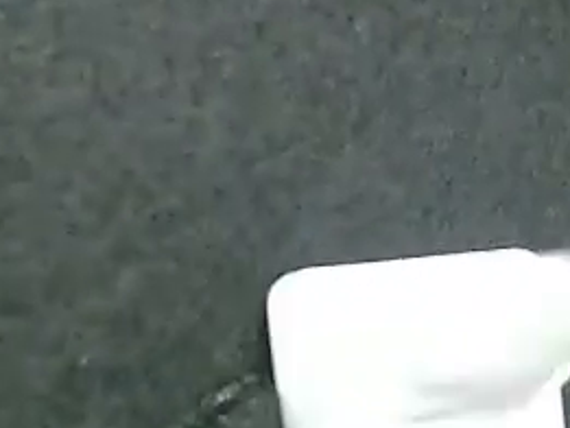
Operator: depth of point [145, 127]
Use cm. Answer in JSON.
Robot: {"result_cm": 12.0}
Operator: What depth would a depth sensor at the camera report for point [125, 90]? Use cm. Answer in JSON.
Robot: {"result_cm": 11.9}
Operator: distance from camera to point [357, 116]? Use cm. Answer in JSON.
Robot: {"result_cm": 13.3}
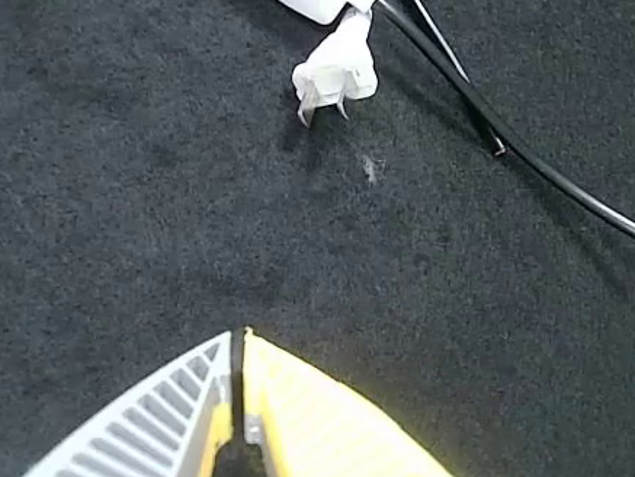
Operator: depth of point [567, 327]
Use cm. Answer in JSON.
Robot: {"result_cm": 21.7}
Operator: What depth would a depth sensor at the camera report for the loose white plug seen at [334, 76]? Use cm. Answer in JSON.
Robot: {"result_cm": 19.3}
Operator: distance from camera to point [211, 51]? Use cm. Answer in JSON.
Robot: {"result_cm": 19.6}
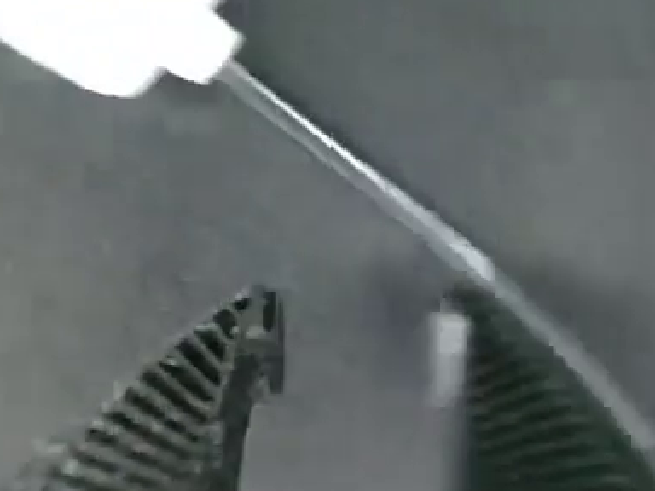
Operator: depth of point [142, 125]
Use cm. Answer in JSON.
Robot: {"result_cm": 15.2}
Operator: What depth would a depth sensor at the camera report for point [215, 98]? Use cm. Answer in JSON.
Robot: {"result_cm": 14.6}
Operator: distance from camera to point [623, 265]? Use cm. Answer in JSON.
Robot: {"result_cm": 15.0}
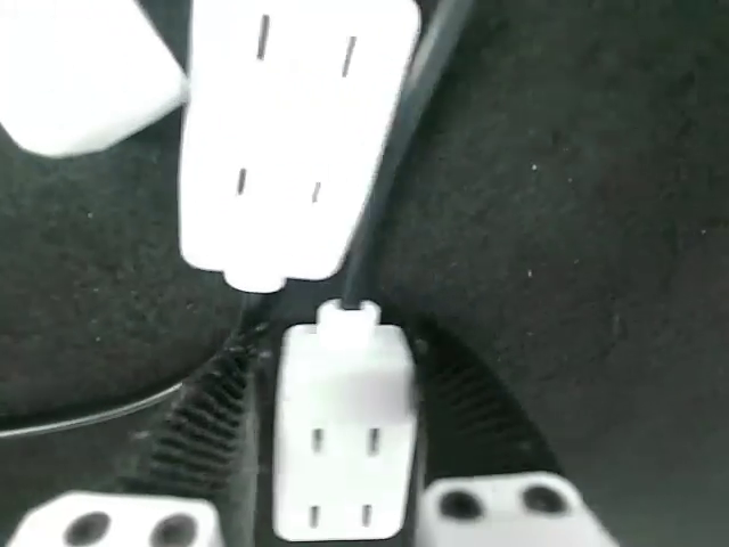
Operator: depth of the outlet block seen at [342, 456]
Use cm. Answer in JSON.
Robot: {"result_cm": 11.5}
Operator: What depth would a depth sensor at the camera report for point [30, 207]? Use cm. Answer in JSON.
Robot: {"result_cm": 9.8}
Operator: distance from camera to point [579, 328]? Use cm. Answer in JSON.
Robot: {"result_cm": 13.4}
